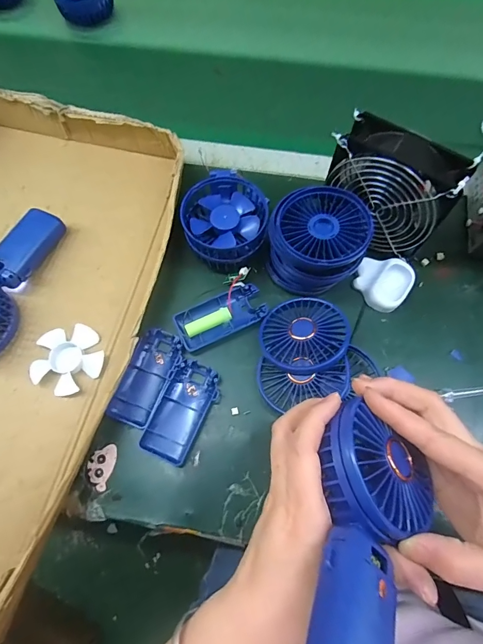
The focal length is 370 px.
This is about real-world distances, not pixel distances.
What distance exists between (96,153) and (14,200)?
0.116 meters

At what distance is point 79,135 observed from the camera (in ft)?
1.560

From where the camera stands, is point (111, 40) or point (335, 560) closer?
point (335, 560)

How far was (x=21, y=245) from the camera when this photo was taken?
1.304ft

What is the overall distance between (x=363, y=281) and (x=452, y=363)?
123 millimetres

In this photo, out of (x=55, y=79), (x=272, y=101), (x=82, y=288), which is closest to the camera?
(x=82, y=288)

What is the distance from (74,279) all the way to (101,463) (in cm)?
19.7

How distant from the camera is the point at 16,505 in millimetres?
328

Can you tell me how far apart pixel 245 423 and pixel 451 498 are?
17.7 centimetres

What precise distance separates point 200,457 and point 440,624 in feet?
0.776

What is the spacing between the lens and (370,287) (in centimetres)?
40.0

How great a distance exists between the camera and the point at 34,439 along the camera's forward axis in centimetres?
34.9

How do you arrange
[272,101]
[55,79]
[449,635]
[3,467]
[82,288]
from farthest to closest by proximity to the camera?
[55,79]
[272,101]
[82,288]
[3,467]
[449,635]

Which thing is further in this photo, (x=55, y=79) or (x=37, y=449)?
(x=55, y=79)

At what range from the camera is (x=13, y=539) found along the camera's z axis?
1.049ft

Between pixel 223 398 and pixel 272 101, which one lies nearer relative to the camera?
pixel 223 398

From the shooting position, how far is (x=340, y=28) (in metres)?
0.596

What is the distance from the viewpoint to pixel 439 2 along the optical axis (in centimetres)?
59.6

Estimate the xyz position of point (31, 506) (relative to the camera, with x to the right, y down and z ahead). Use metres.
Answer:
(-0.185, 0.163, 0.328)

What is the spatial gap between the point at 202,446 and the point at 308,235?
0.732 ft

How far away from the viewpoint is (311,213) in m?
0.359

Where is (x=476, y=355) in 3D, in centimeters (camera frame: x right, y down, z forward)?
(24.1, 3.4, 38.2)

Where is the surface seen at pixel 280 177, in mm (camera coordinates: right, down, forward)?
(49, -181, 465)
